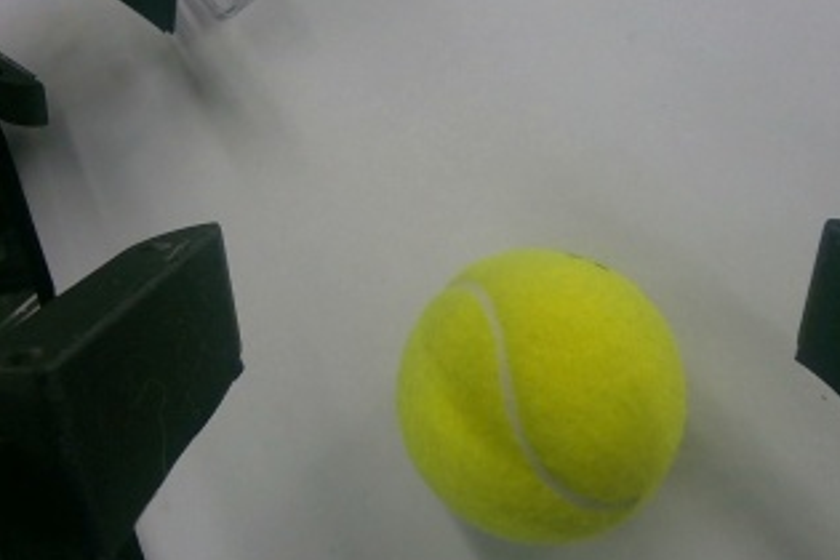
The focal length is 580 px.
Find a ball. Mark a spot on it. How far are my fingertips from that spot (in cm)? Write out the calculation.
Where the fingertips would meet: pixel (521, 297), depth ≈ 11.2 cm
Ball: pixel (545, 396), depth ≈ 10.8 cm
Forward = object depth - fingertip depth = 10.8 - 11.2 = -0.4 cm
Right of the fingertips ≈ 0.4 cm
Down from the fingertips ≈ 1.8 cm
Distance = sqrt(forward^2 + right^2 + down^2) = sqrt((-0.4)^2 + 0.4^2 + 1.8^2) = 1.9 cm
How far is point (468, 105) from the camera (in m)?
0.224
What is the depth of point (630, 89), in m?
0.203
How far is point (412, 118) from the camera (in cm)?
23.1
